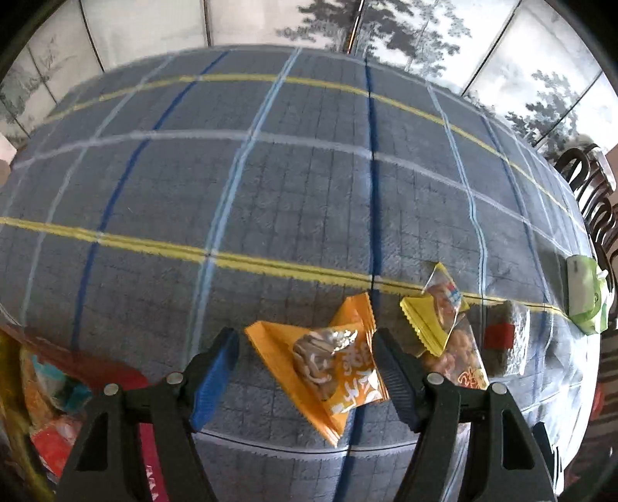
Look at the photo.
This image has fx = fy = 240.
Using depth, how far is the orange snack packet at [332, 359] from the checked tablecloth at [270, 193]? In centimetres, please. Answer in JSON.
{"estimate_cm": 11.3}
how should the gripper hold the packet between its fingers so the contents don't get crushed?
gently, with a light squeeze
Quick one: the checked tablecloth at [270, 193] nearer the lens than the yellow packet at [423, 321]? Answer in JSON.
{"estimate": false}
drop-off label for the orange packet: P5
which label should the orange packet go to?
drop-off label P5
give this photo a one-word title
snacks
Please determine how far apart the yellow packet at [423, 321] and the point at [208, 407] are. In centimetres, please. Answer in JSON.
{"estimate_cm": 11.8}
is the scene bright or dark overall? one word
bright
